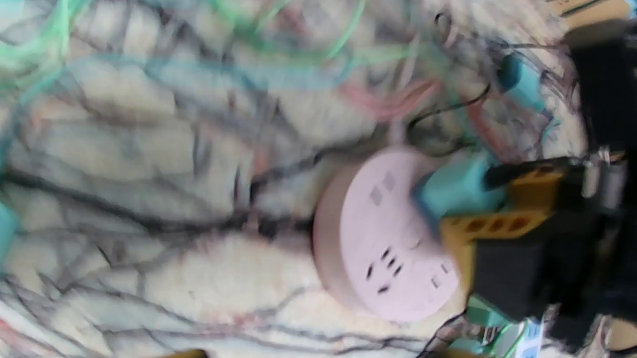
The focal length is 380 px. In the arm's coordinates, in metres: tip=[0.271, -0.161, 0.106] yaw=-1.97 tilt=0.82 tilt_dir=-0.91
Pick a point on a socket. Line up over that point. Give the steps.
Socket: pixel (380, 260)
Going straight down, the gripper lands at: (215, 313)
Error right in the image ~ 0.079 m
Error up in the image ~ 0.028 m
Image right, in the arm's axes = (cos(yaw), sin(yaw)) = (cos(-1.97), sin(-1.97)) = (-0.389, -0.921)
Image up, in the arm's axes = (-sin(yaw), cos(yaw)) = (0.921, -0.389)
Move = error right * image right + error up * image up = 0.079 * (-0.389, -0.921) + 0.028 * (0.921, -0.389) = (-0.005, -0.084) m
New position = tip + move = (0.271, -0.161) + (-0.005, -0.084) = (0.266, -0.245) m
Length of the move = sqrt((-0.005)**2 + (-0.084)**2) = 0.084 m
Already lined up (within 0.02 m)? 0.084 >= 0.02, so no
